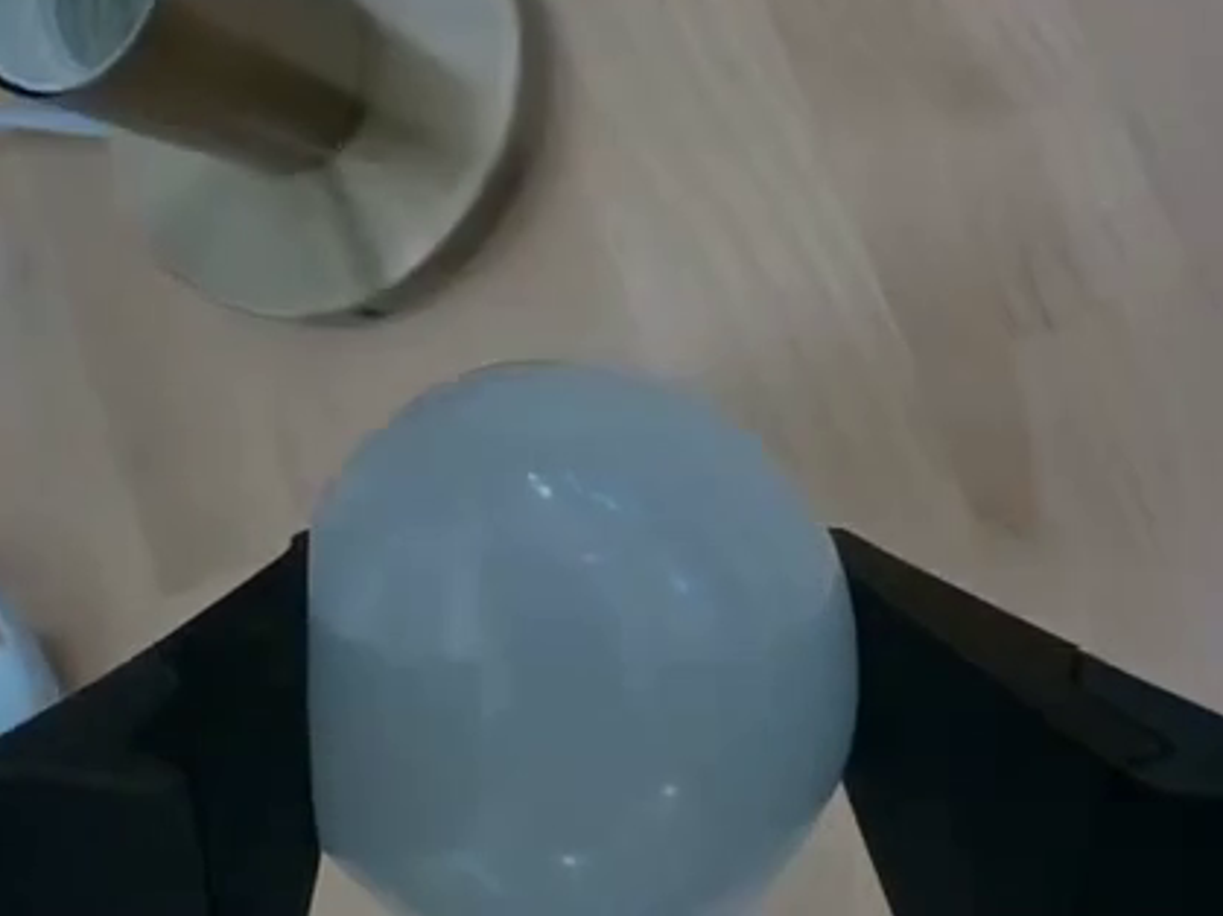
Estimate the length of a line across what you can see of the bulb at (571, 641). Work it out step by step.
Real size: about 4.9 cm
Edges: (310, 641), (853, 641)
Apparent size = 853 - 310 = 543 px
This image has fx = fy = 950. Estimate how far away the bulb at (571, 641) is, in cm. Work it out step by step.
Depth = focal length * real size / apparent size = 950 * 4.9 / 543 = 8.6 cm
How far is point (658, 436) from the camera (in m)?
0.09
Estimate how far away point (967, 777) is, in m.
0.07
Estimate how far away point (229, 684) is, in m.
0.07
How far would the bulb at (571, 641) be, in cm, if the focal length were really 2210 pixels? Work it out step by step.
Depth = focal length * real size / apparent size = 2210 * 4.9 / 543 = 19.9 cm
